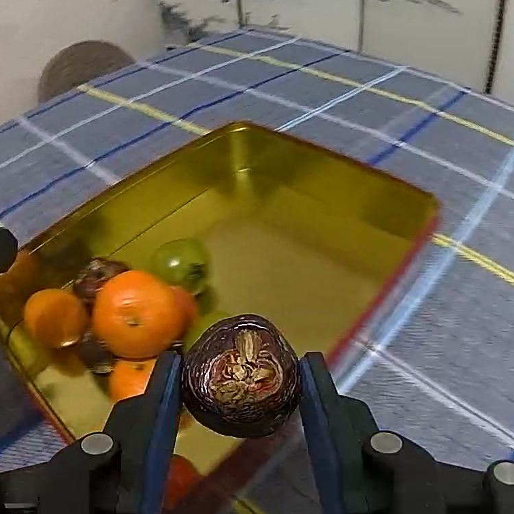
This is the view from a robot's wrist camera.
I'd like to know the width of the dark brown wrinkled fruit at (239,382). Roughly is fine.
3 cm.
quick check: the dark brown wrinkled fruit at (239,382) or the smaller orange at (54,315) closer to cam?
The dark brown wrinkled fruit.
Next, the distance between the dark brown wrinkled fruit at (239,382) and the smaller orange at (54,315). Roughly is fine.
15 cm.
